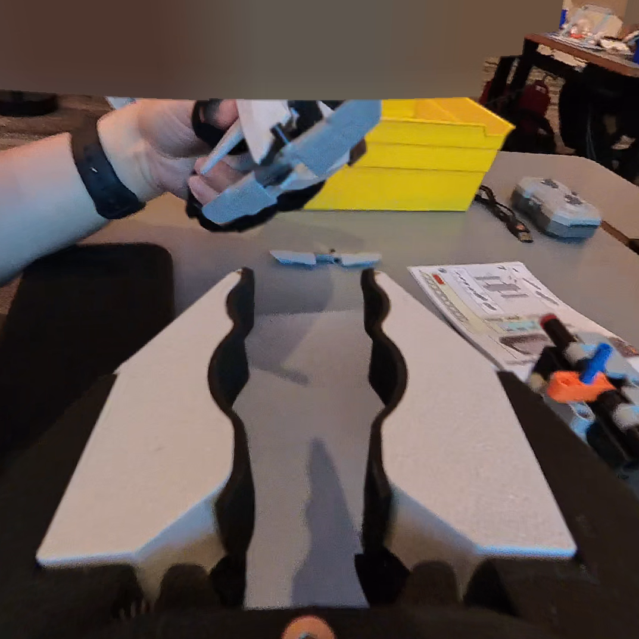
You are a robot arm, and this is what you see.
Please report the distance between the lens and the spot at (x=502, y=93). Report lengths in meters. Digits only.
3.133
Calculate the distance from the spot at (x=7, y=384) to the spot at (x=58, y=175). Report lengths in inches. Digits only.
5.7
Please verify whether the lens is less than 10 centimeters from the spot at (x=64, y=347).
No.
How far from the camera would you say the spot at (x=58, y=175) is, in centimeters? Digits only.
31.6
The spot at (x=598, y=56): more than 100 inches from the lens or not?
No.
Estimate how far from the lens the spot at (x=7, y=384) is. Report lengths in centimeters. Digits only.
24.9
